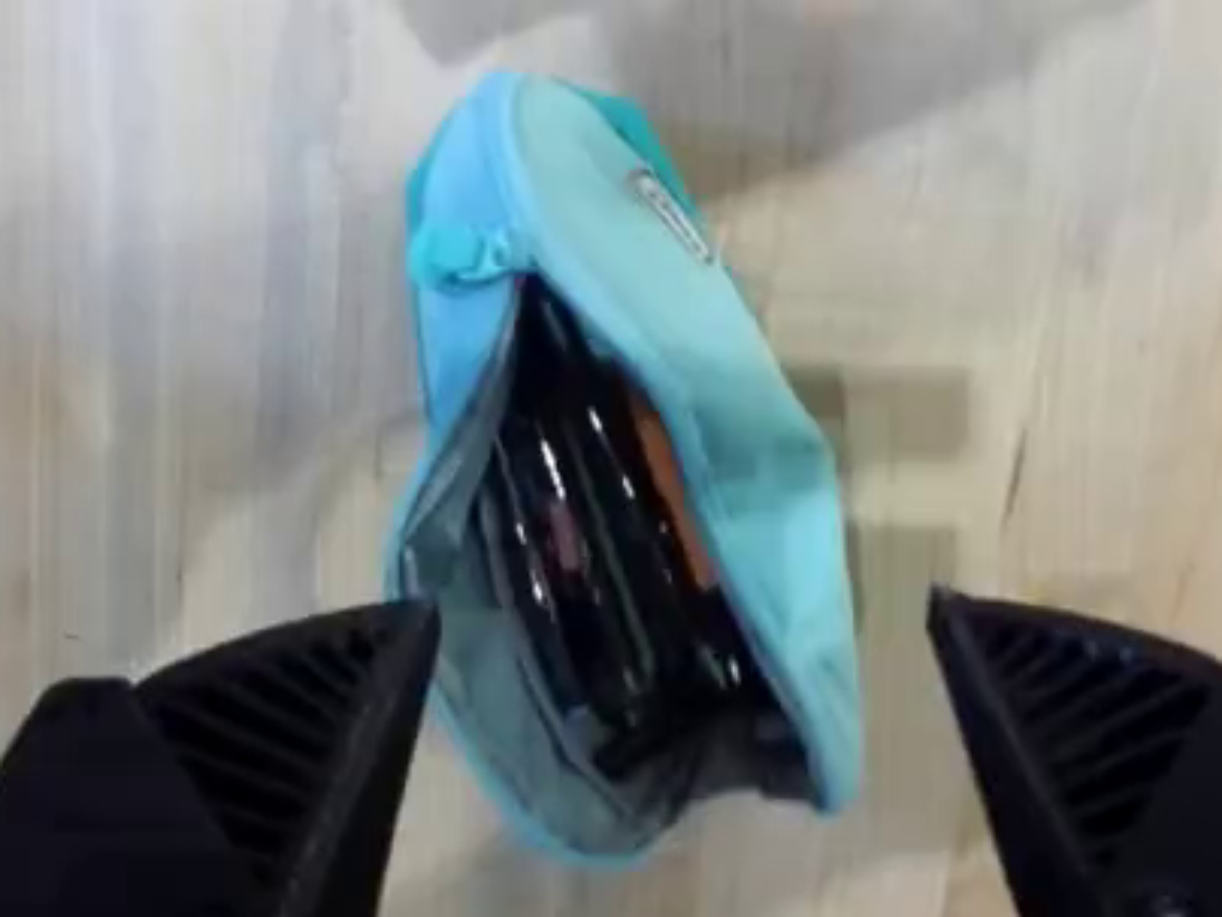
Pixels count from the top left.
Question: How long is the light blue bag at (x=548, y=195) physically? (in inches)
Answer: I'd put the light blue bag at (x=548, y=195) at 8.5 in.

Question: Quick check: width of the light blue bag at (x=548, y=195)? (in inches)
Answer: I'd estimate 4.3 in.

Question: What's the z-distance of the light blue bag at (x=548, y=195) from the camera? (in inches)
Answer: Roughly 10.6 in from the viewpoint.

